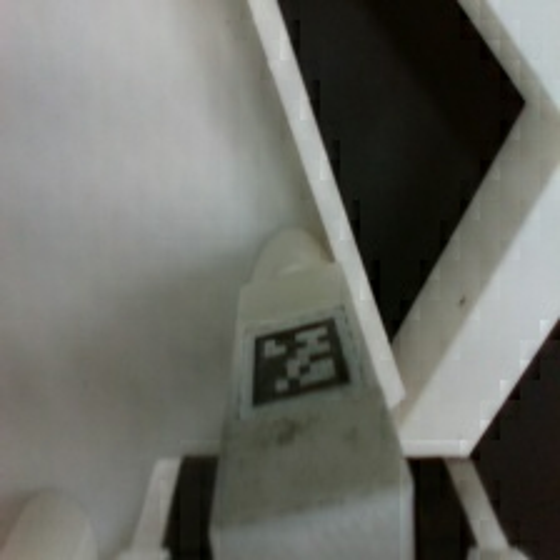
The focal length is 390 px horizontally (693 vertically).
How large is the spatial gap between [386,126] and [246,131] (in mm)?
46

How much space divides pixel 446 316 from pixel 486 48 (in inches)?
1.87

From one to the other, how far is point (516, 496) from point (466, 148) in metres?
0.09

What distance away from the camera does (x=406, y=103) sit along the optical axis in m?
0.13

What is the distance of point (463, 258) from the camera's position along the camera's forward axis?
127 mm

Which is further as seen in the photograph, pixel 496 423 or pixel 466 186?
pixel 496 423

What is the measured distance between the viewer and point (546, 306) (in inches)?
4.60

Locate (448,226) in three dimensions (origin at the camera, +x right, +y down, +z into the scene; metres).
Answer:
(0.056, -0.009, 0.134)

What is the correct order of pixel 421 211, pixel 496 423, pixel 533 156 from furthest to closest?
1. pixel 496 423
2. pixel 421 211
3. pixel 533 156

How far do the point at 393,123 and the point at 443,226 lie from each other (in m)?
0.03

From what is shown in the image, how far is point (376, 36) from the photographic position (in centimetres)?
12.3

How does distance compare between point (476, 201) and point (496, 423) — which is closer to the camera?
point (476, 201)

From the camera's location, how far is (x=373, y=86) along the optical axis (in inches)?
4.99

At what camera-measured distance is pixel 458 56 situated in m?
0.12

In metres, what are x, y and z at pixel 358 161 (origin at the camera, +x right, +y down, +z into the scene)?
(0.025, -0.022, 0.132)

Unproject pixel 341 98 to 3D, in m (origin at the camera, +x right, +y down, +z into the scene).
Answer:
(0.019, -0.032, 0.128)

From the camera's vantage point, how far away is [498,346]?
0.397 ft

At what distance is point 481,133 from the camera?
0.415ft

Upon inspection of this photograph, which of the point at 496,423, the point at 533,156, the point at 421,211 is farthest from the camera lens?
the point at 496,423

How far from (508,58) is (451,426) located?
0.06 metres

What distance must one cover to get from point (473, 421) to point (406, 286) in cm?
3.3

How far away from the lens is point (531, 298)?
4.59 inches
